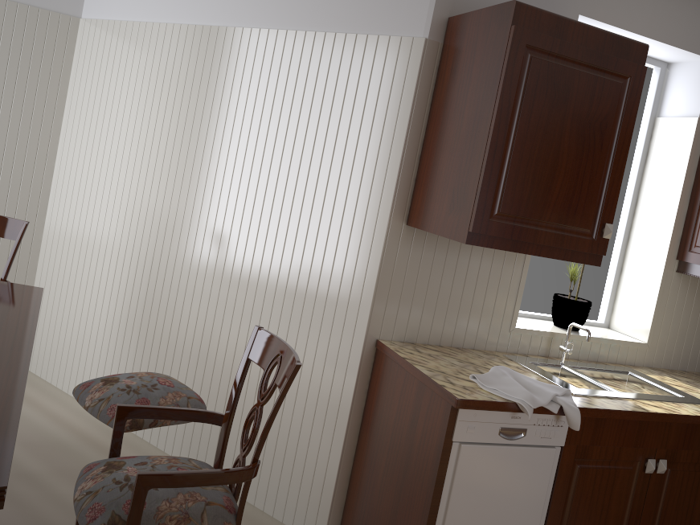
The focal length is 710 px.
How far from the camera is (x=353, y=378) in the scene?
2705mm

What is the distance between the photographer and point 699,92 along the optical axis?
3.08 metres

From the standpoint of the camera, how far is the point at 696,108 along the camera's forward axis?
309 centimetres

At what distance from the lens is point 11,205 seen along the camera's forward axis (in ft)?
12.7

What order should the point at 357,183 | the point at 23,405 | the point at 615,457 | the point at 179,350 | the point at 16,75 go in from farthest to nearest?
the point at 16,75 → the point at 23,405 → the point at 179,350 → the point at 357,183 → the point at 615,457

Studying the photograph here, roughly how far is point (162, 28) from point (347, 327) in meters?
1.78

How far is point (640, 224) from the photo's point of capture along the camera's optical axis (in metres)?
3.30

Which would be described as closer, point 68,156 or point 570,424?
point 570,424

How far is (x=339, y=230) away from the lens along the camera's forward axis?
2.75m

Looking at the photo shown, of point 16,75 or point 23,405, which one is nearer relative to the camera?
point 23,405

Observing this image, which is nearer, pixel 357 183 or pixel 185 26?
pixel 357 183

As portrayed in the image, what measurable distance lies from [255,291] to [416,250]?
0.74 m

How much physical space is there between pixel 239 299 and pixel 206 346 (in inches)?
11.3

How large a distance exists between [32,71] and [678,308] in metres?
3.46

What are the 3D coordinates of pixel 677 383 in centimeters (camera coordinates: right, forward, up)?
(137, 300, -50)

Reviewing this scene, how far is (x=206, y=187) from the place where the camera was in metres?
3.19

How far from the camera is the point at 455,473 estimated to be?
7.25 ft

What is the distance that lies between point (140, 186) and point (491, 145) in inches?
76.1

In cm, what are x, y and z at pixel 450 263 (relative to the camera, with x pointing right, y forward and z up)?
(39, 275, 0)

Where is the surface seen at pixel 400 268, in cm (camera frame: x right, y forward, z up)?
(19, 268, -2)

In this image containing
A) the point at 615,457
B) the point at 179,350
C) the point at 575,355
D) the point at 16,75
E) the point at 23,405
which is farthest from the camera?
the point at 16,75

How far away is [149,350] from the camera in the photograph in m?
3.40

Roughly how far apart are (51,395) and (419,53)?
2.56 m
